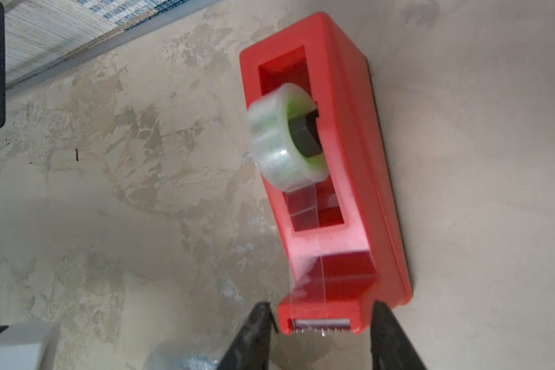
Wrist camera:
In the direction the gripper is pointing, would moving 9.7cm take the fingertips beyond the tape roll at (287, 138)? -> Yep
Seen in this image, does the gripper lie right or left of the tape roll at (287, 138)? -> Right
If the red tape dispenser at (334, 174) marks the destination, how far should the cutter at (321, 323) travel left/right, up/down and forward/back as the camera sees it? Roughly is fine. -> Right: 1cm, up: 6cm, forward: 1cm
